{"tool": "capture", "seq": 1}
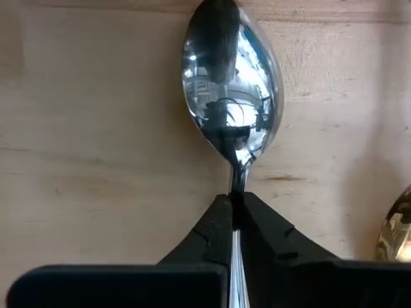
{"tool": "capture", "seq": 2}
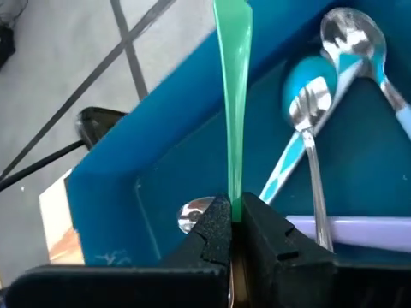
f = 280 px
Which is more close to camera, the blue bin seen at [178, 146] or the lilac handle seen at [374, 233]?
The lilac handle
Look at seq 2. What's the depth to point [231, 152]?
4.1 in
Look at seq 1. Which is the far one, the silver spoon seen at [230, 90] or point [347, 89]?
Point [347, 89]
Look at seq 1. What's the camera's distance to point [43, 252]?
4.1 in
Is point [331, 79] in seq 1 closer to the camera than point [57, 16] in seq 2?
Yes
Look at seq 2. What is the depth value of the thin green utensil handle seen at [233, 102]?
4.3 in
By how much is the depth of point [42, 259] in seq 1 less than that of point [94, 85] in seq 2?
66.7 in
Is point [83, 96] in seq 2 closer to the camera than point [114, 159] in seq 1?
No
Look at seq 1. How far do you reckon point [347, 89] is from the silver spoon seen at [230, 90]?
2.2 in
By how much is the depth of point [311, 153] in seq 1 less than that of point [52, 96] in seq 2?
78.0 in
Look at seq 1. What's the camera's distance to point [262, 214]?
3.3 in
